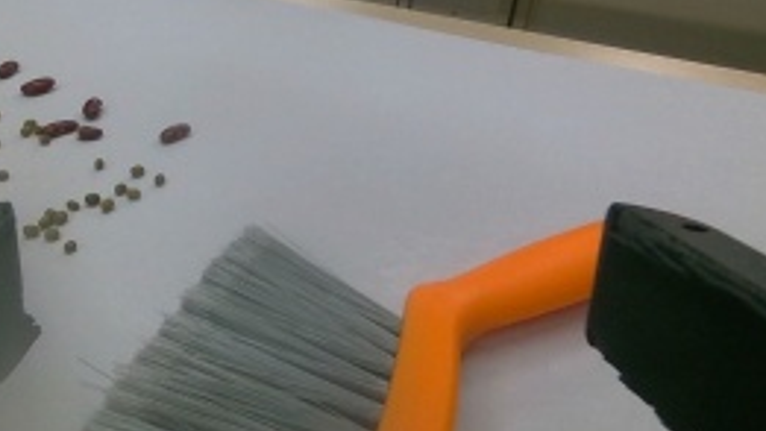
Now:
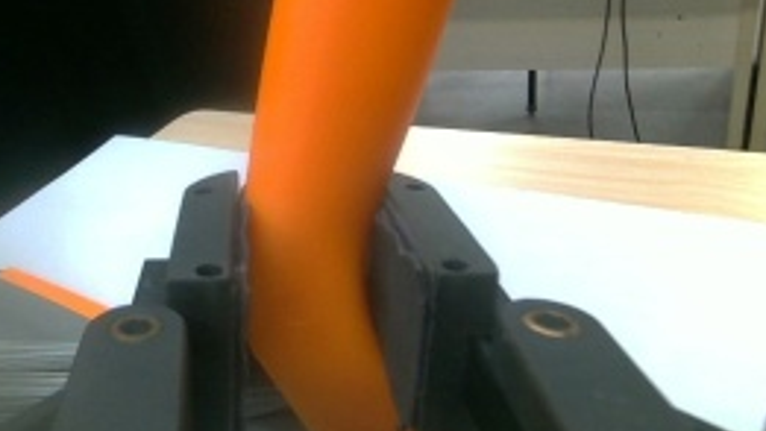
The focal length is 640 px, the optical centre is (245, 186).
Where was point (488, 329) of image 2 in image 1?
on the gripper
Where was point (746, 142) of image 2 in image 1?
hidden
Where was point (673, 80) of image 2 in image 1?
hidden
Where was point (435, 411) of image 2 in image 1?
on the gripper
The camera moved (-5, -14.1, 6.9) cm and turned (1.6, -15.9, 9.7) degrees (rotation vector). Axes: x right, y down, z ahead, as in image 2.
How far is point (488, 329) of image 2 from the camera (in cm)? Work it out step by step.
Same point in image 1: it moves with the camera, so can't triangulate
Depth ≈ 7.3 cm
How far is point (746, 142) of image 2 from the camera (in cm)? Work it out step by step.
Same point in image 1: hidden, so can't triangulate
Depth ≈ 124.4 cm
